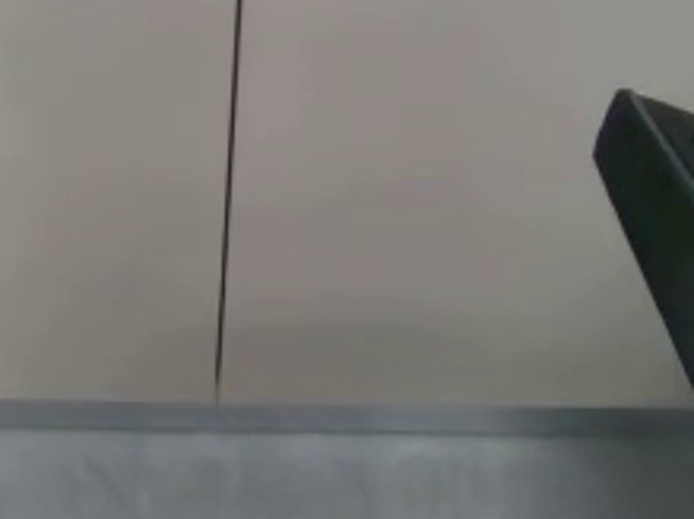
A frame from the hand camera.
Which would the camera see as farther away: the point at [480, 219] or the point at [362, 438]?
That's the point at [362, 438].

Which would the camera see as farther away: the point at [77, 507] or the point at [213, 273]?
That's the point at [77, 507].

Which would the camera see as farther away: the point at [74, 11] or the point at [356, 349]?
That's the point at [356, 349].

At what distance from the camera does the point at [318, 349] appear?
Somewhere near 676 millimeters.

Give the 3D distance separating the point at [213, 273] and the point at [318, 349].
Close to 99 millimeters.

how far is it the point at [362, 438] to the point at [480, 219]
303 millimeters

